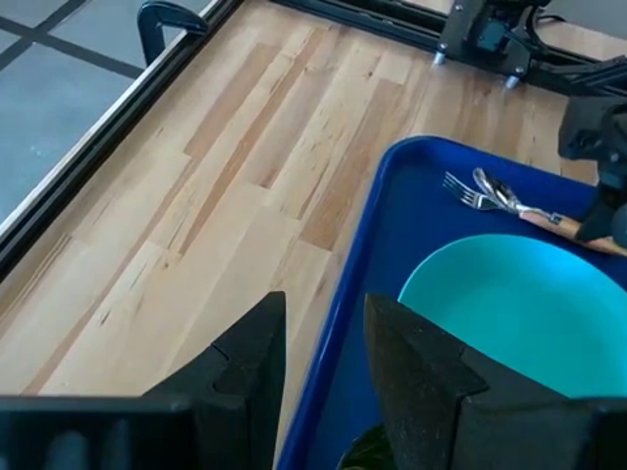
Looking down the gripper's axis, the fingertips are behind the fork at (476, 200) by 14.7 inches.
The remaining forward travel before the fingers are even with the tray at (414, 219) is 13.9 inches.
Relative to the jaws, the side-to-side position of the fork at (476, 200) is 7.9 inches to the right.
